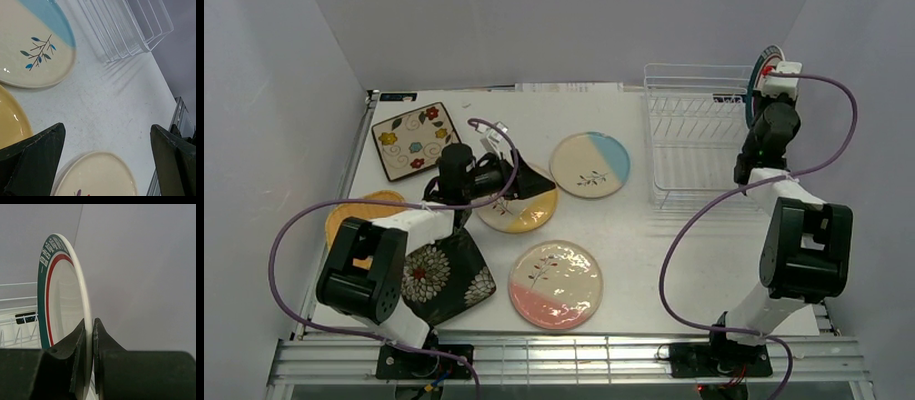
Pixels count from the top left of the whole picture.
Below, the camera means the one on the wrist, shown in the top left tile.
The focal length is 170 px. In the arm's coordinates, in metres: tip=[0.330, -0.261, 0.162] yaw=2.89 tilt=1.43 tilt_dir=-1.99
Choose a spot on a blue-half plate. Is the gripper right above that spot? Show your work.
Blue-half plate: at (23, 40)
Going straight down, the gripper lands at: (30, 151)
Offset right in the picture ~ -0.052 m
Offset up in the picture ~ 0.162 m
Picture right, in the arm's axes = (cos(yaw), sin(yaw)) = (cos(2.89), sin(2.89)) = (-0.969, 0.249)
Picture up, in the arm's axes = (-sin(yaw), cos(yaw)) = (-0.249, -0.969)
Move = offset right * picture right + offset up * picture up = -0.052 * (-0.969, 0.249) + 0.162 * (-0.249, -0.969) = (0.010, -0.170) m
New position = tip + move = (0.330, -0.261) + (0.010, -0.170) = (0.340, -0.431) m
Distance to move = sqrt(0.010**2 + (-0.170)**2) = 0.170 m
Lined up (within 0.02 m)? 0.170 >= 0.02, so no
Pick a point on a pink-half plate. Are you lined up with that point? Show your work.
Pink-half plate: at (94, 186)
Going straight down, the gripper lands at: (30, 151)
Offset right in the picture ~ 0.122 m
Offset up in the picture ~ -0.039 m
Picture right, in the arm's axes = (cos(yaw), sin(yaw)) = (cos(2.89), sin(2.89)) = (-0.969, 0.249)
Picture up, in the arm's axes = (-sin(yaw), cos(yaw)) = (-0.249, -0.969)
Move = offset right * picture right + offset up * picture up = 0.122 * (-0.969, 0.249) + (-0.039) * (-0.249, -0.969) = (-0.109, 0.068) m
New position = tip + move = (0.330, -0.261) + (-0.109, 0.068) = (0.221, -0.193) m
Distance to move = sqrt((-0.109)**2 + 0.068**2) = 0.128 m
Lined up (within 0.02 m)? 0.128 >= 0.02, so no
